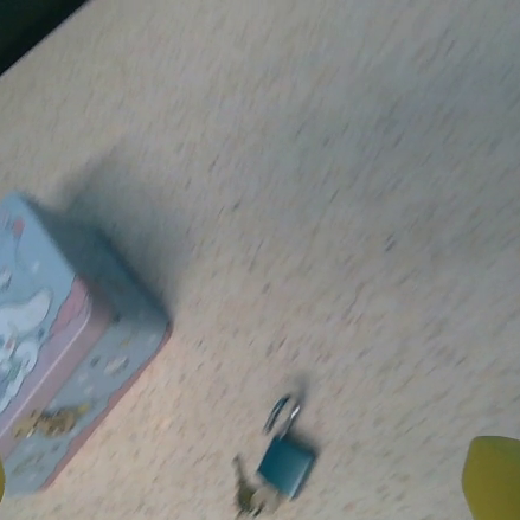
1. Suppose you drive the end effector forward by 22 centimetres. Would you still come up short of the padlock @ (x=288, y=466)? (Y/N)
N
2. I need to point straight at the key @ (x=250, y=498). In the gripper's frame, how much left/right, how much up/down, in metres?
right: 0.012 metres, down: 0.141 metres
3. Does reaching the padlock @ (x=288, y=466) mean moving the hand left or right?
right
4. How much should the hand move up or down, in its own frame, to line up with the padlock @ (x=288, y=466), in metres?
down: 0.113 metres
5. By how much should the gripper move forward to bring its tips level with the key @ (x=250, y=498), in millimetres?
107 millimetres
